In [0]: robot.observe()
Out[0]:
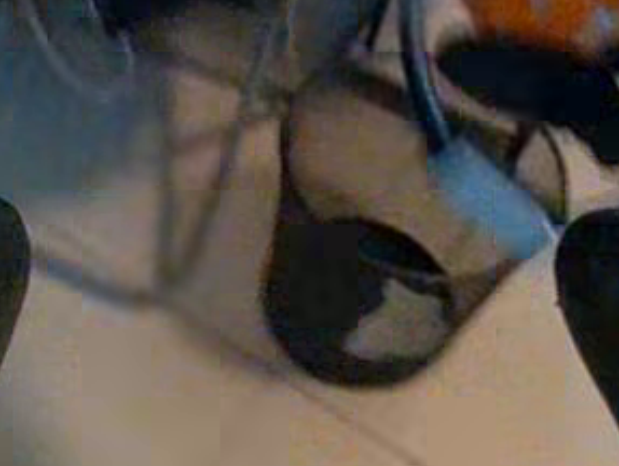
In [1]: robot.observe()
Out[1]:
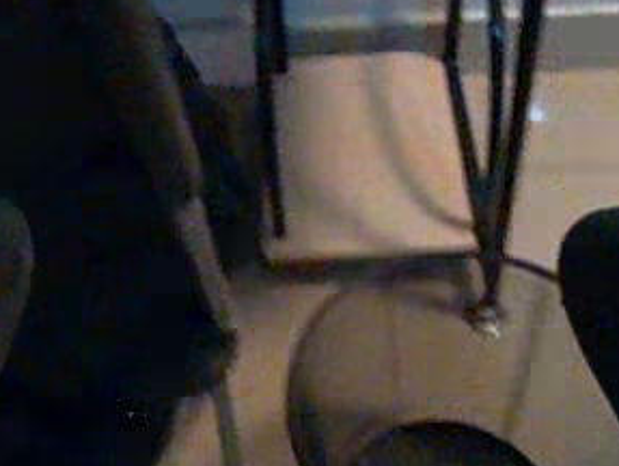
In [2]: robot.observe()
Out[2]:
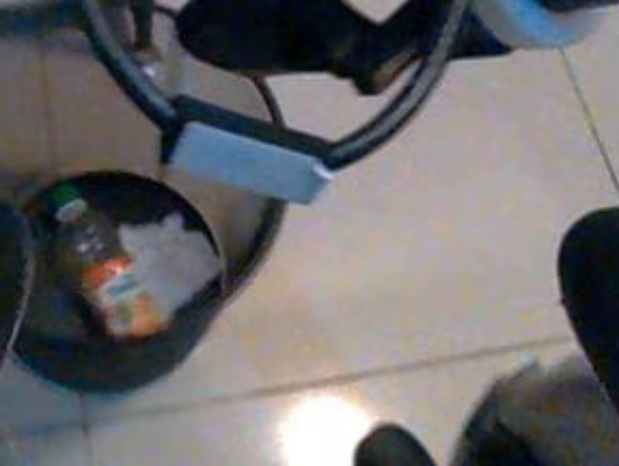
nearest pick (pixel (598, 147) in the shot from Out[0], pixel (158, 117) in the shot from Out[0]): Pixel (598, 147) in the shot from Out[0].
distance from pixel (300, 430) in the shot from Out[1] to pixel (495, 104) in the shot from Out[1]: 34cm.
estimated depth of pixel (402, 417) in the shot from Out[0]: 90cm.
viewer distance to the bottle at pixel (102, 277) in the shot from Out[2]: 70cm.
